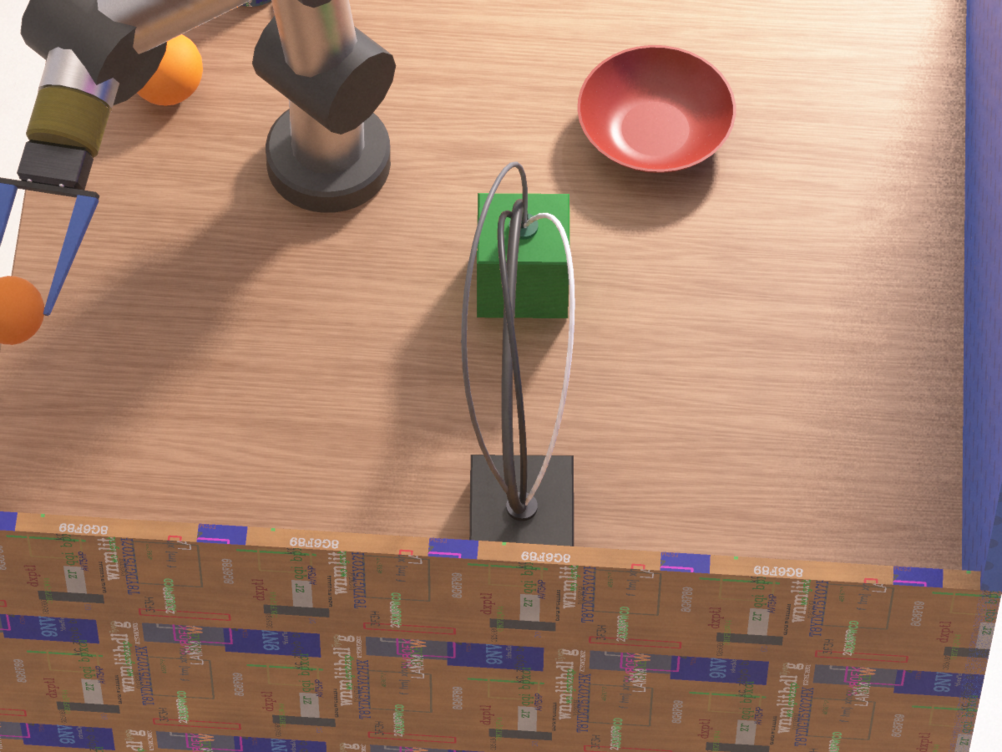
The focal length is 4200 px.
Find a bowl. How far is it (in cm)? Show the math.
Position in the image: (656, 109)
Edges: (578, 109), (735, 109)
Apparent span = 735 - 578 = 157 px
Actual span: about 16.2 cm
Depth = focal length * actual span / apparent span = 4200 * 16.2 / 157 = 433.4 cm
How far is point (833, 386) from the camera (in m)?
4.171
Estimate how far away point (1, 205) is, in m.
4.030
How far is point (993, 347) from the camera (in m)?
3.847
